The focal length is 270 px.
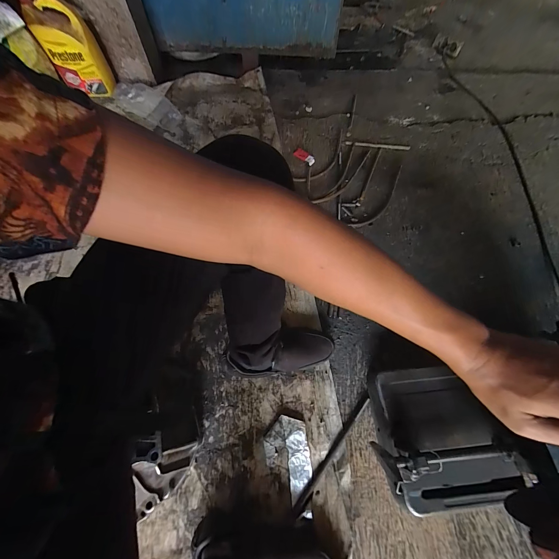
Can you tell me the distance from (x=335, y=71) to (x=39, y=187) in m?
1.300

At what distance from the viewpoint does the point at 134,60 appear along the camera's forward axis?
1.094m

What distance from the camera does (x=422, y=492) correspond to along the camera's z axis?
0.491 metres

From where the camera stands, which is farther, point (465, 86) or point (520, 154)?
point (465, 86)

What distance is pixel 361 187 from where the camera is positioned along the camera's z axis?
0.866m

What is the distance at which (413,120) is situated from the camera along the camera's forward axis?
3.251 feet

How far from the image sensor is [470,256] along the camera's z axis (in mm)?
772

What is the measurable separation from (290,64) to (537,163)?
0.986 meters

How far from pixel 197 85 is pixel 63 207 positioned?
1249mm

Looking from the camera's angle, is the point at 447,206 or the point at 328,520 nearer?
the point at 328,520

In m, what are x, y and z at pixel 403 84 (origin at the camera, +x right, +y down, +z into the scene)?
(0.499, -0.788, 1.074)

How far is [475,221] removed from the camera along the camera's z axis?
81.6 cm

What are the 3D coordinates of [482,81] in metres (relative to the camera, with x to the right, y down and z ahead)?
(0.845, -0.825, 1.111)

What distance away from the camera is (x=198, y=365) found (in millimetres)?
664

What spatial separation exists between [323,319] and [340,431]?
260 mm

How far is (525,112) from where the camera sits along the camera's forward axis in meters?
1.017

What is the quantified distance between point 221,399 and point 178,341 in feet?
0.608

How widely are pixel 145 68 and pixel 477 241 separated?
141.2 cm

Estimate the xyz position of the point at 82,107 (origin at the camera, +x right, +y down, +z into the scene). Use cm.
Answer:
(-11.1, -9.6, 15.0)

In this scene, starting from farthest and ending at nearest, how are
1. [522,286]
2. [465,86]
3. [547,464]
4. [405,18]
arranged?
[405,18] → [465,86] → [522,286] → [547,464]

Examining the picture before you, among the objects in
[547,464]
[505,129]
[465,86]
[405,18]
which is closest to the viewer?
[547,464]

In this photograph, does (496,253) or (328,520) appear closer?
(328,520)

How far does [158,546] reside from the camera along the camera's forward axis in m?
0.509
